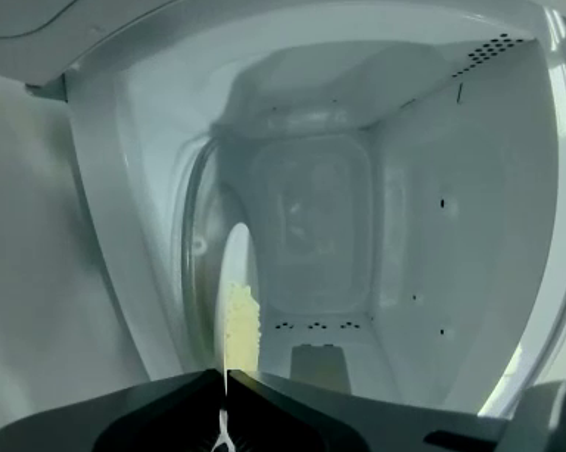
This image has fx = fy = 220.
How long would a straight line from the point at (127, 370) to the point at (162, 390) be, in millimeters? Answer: Approx. 65 mm.
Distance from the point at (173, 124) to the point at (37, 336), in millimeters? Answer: Approx. 127 mm.
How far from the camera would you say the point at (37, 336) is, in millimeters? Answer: Approx. 48 mm.
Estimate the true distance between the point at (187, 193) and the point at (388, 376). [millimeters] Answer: Approx. 291 mm.
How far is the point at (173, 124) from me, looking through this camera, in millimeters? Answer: Approx. 111 mm.
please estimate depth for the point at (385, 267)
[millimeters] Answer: Approx. 307 mm.
